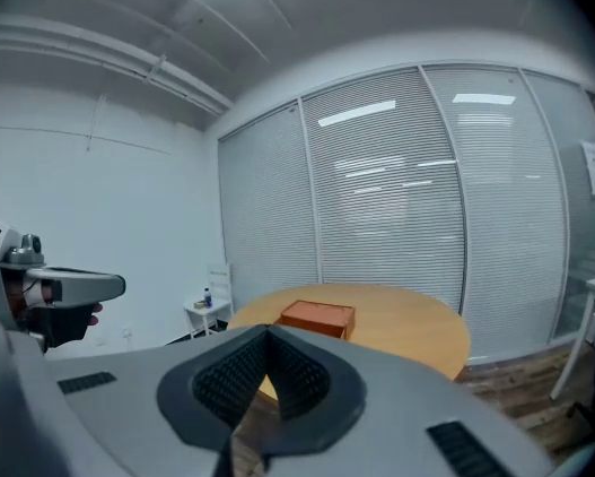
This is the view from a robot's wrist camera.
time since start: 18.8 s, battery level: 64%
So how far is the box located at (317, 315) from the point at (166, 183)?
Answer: 1.94 m
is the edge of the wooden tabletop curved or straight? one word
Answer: curved
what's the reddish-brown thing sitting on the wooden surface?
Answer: it's a box.
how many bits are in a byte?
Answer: eight bits
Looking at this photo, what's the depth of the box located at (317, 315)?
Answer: 0.59 m
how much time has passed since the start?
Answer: 18.8 seconds
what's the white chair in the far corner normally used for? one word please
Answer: sitting
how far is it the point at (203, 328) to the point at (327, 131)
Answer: 2.50 m
